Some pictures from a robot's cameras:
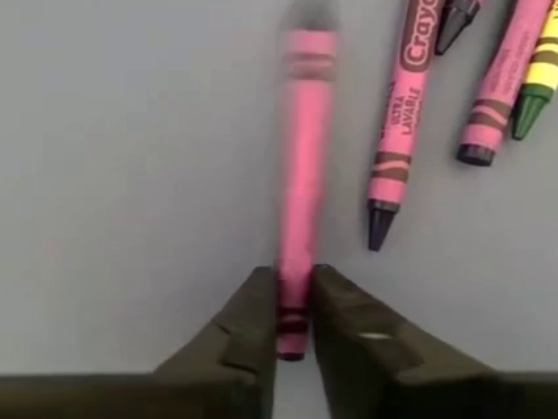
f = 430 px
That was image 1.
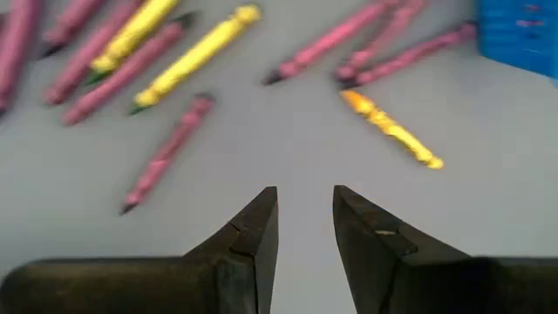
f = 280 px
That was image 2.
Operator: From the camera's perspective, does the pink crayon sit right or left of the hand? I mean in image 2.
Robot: left
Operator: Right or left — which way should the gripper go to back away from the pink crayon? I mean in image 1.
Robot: left
